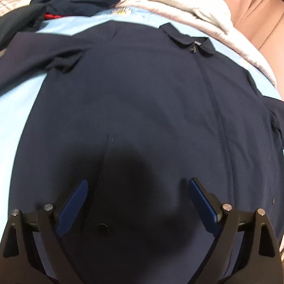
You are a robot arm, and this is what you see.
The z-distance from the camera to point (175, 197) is 12 cm.
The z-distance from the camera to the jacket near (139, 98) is 15 cm.
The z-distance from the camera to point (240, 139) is 17 cm.
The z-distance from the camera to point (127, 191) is 11 cm.
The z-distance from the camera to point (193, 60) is 23 cm.
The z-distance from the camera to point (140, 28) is 24 cm.
